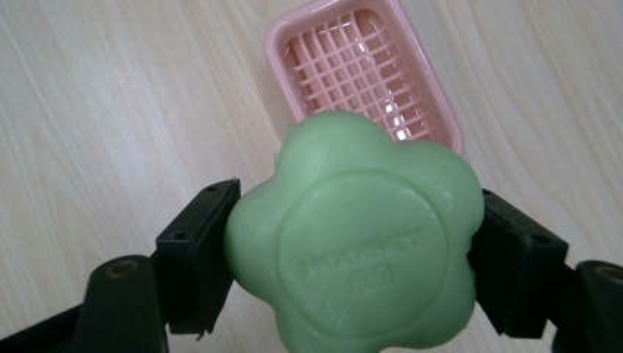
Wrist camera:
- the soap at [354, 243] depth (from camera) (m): 0.065
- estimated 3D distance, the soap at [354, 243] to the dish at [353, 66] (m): 0.154
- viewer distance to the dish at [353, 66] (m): 0.196
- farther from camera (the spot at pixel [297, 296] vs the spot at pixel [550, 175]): spot at pixel [550, 175]
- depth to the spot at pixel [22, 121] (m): 0.206
